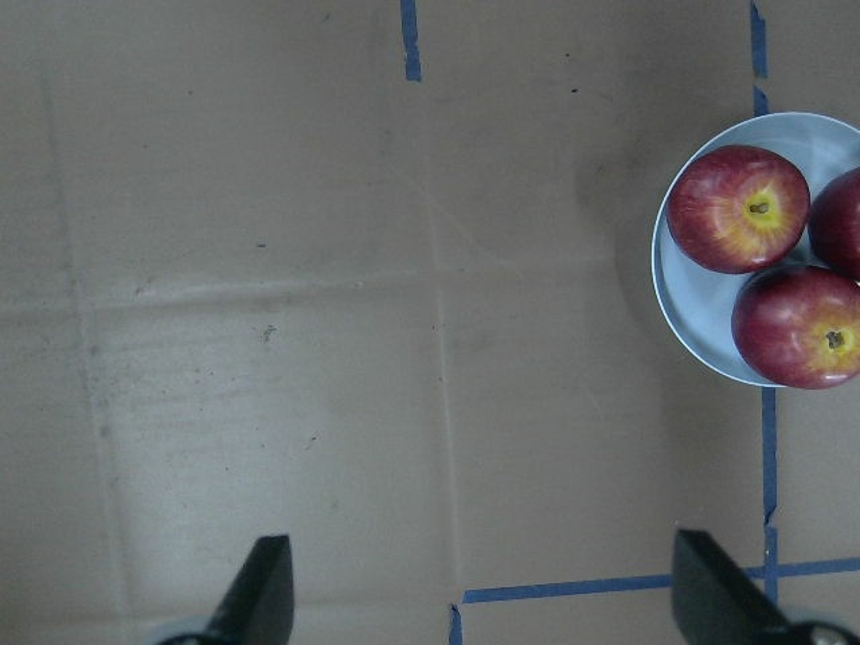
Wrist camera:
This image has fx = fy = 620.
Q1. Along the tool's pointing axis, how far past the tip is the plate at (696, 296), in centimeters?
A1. 26.7cm

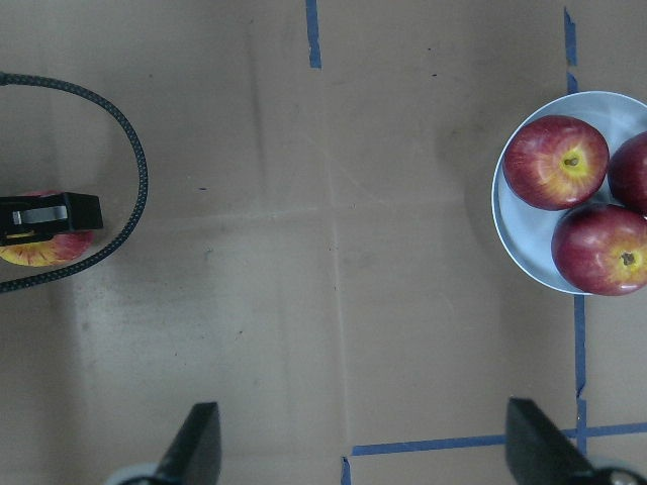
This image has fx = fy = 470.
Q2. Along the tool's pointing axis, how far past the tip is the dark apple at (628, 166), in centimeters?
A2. 23.7cm

